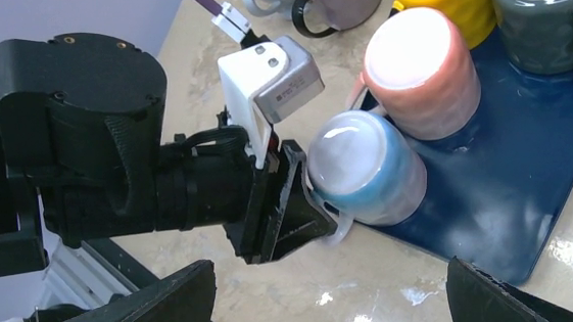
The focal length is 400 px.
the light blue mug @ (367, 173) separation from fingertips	176 millimetres.
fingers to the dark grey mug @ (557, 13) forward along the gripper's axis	206 millimetres.
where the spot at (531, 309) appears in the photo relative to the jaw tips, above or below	Below.
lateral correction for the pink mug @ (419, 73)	Right by 68 millimetres.
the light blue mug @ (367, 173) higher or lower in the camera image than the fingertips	Higher.
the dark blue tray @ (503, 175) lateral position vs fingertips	Right by 150 millimetres.
